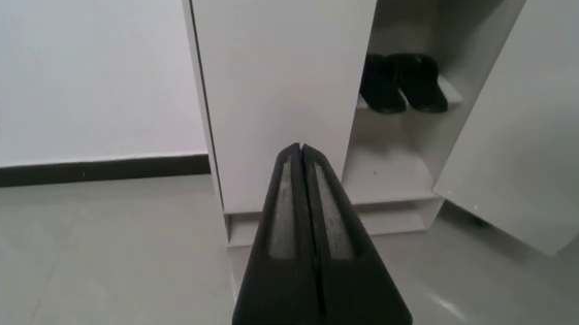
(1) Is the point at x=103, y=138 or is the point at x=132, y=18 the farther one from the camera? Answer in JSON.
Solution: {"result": "point at x=103, y=138"}
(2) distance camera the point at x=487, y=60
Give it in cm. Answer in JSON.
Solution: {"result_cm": 63.1}
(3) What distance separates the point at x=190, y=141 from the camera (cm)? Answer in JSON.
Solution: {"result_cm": 95.0}
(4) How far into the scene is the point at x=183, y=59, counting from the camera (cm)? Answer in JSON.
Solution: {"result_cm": 78.3}
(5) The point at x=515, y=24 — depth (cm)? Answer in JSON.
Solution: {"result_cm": 54.7}
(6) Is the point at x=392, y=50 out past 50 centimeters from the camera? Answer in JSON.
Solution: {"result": true}
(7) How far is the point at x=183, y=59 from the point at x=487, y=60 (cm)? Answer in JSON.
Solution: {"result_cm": 63.2}
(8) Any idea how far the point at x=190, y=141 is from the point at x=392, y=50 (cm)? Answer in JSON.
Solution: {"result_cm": 58.7}
